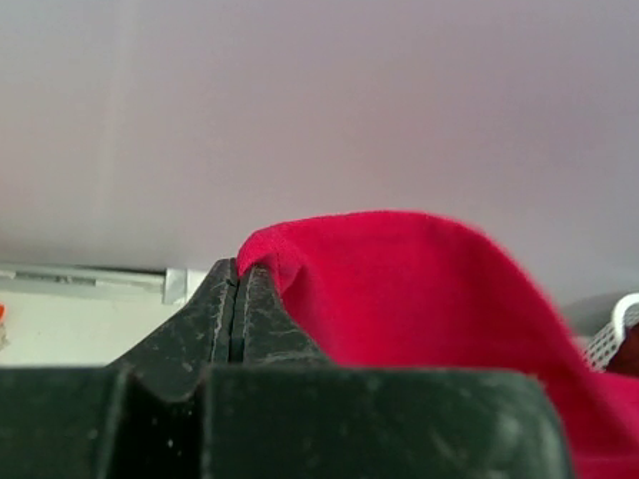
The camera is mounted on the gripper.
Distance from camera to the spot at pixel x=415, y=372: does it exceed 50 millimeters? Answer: No.
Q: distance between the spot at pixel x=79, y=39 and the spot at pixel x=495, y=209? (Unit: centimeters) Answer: 40.5 centimeters.
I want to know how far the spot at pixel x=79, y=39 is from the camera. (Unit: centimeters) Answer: 33.3 centimeters.
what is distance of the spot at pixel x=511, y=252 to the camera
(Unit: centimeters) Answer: 63.8 centimeters.
